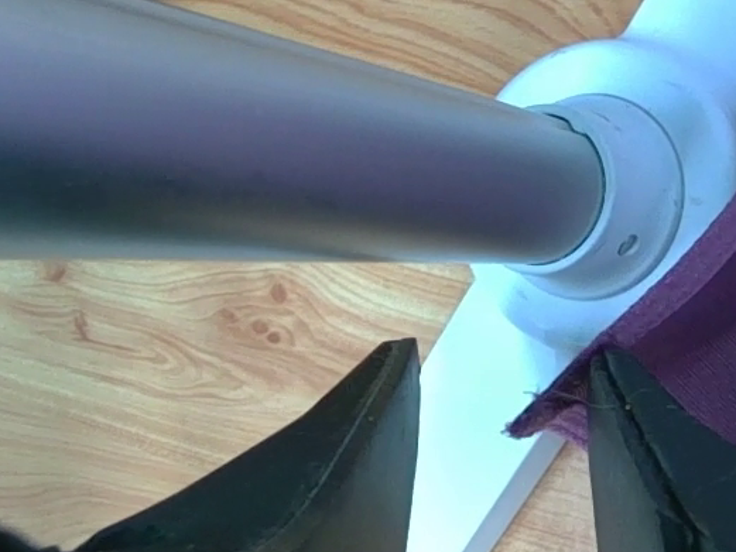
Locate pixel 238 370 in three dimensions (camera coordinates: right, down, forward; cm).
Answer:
(-3.3, 2.5, 24.6)

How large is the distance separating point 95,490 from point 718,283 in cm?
19.9

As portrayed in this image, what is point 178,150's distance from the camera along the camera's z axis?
77 millimetres

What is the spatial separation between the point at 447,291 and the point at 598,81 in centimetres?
6.8

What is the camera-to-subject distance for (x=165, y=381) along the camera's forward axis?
26.3 cm

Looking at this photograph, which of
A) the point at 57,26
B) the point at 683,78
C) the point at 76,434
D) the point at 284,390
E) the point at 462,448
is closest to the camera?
the point at 57,26

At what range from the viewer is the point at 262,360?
241 millimetres

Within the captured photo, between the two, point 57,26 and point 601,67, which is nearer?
point 57,26

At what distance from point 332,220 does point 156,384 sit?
0.184 m

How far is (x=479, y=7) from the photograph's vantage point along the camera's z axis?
0.201 meters

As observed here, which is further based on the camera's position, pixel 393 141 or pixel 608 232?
pixel 608 232

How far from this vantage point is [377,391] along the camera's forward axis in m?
0.124

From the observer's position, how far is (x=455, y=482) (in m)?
0.183

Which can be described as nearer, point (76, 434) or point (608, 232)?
point (608, 232)

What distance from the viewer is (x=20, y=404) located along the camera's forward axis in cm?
30.3

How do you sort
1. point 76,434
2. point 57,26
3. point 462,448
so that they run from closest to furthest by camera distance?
point 57,26 → point 462,448 → point 76,434

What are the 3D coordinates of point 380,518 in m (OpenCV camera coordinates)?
(0.002, 0.031, 0.118)

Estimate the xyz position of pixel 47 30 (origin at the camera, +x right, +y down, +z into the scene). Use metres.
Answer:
(-0.023, -0.018, 0.070)

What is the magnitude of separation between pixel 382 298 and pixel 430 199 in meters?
0.116

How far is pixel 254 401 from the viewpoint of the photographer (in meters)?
0.243

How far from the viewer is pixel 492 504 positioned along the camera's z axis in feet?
0.588

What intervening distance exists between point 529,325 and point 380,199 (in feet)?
0.254
